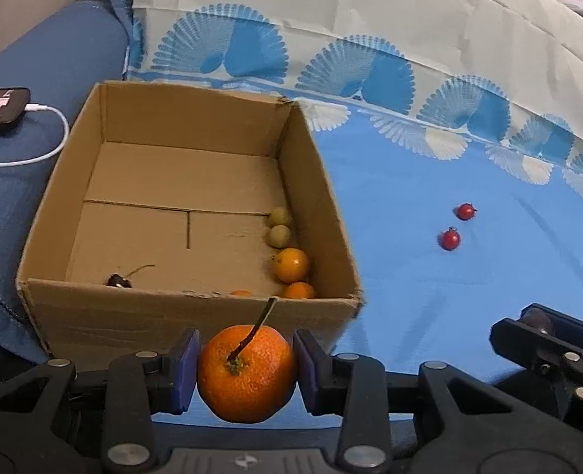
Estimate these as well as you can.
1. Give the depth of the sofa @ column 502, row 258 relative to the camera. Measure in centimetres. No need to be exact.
63
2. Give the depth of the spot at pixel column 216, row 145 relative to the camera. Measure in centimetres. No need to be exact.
58
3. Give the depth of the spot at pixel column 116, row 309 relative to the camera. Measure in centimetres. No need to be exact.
28
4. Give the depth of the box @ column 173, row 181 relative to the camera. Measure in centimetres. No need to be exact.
52
